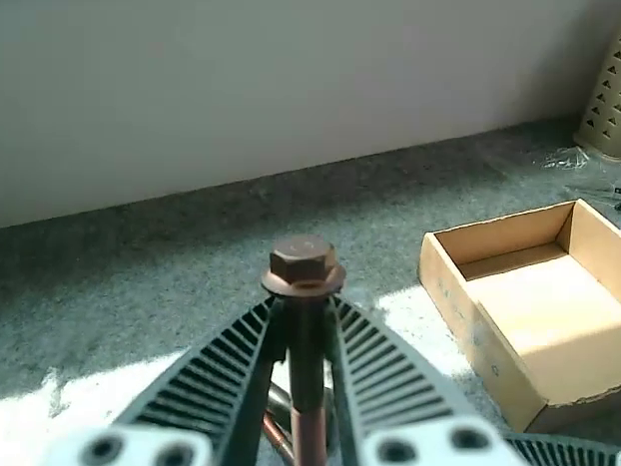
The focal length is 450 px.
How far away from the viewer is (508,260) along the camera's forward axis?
430 mm

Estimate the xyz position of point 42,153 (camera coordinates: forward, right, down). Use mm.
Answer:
(461, -274, -82)

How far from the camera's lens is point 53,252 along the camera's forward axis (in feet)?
1.43

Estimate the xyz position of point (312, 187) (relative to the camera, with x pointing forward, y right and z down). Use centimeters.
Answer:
(52.8, 0.3, -5.4)

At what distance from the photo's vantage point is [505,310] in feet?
1.25

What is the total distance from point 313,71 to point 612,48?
361mm

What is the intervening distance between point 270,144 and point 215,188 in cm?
8.4

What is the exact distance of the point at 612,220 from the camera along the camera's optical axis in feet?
1.58

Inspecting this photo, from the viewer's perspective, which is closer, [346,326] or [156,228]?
[346,326]

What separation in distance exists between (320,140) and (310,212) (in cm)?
11.7

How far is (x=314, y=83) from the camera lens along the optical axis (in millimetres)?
511

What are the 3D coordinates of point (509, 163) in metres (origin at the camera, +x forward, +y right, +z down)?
(0.569, 0.249, -0.088)

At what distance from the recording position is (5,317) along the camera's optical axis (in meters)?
0.37

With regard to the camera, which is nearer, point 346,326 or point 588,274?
point 346,326

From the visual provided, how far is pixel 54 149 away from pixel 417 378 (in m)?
0.48

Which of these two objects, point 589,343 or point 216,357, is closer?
point 216,357

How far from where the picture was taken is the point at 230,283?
0.41 m

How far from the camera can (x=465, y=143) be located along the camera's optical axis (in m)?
0.61

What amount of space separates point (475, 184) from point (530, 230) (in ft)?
0.38

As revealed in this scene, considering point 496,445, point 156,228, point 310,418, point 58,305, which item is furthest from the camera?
point 156,228

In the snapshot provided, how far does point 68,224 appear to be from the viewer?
472 millimetres

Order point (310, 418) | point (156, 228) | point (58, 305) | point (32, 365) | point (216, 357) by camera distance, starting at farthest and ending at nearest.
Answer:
point (156, 228)
point (58, 305)
point (32, 365)
point (310, 418)
point (216, 357)

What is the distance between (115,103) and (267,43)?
0.543ft
